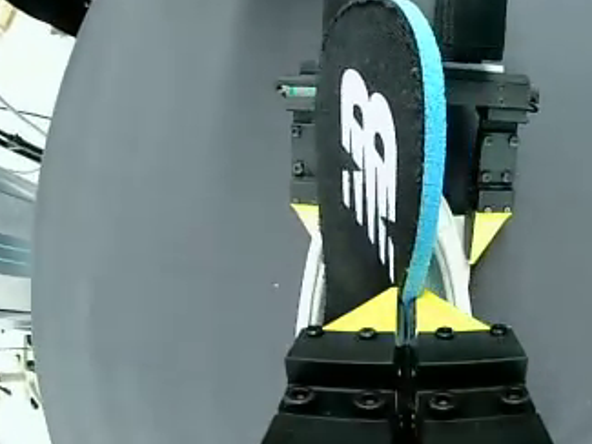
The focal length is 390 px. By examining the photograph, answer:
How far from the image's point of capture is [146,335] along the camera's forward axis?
311 millimetres

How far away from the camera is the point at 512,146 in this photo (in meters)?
0.17

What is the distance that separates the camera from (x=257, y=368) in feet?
0.88

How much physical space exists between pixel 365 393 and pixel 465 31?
11.8 centimetres

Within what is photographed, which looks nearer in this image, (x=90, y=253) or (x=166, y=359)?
(x=166, y=359)

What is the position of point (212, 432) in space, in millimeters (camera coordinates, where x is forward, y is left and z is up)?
(277, 80, -172)

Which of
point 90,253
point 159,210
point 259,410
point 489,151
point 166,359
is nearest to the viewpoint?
point 489,151

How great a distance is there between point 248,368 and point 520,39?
32.1cm

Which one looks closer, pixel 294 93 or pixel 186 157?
pixel 294 93

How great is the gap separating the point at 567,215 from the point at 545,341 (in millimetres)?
85

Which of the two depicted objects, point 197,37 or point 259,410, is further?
point 197,37

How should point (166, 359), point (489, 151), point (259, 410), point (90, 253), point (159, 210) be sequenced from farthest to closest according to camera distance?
point (90, 253), point (159, 210), point (166, 359), point (259, 410), point (489, 151)

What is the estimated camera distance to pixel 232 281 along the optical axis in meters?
0.28

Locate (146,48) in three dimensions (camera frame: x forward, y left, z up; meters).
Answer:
(0.369, 0.176, 0.175)

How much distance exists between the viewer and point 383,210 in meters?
0.10

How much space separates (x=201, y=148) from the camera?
0.31 m

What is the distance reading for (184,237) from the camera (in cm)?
30.6

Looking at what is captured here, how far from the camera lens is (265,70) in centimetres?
30.3

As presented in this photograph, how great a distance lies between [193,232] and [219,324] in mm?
74

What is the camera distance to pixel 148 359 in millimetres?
308

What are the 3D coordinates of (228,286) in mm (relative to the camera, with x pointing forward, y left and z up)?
(285, 52, -49)

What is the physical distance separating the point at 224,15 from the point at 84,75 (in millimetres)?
218

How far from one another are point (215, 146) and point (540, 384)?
295 mm
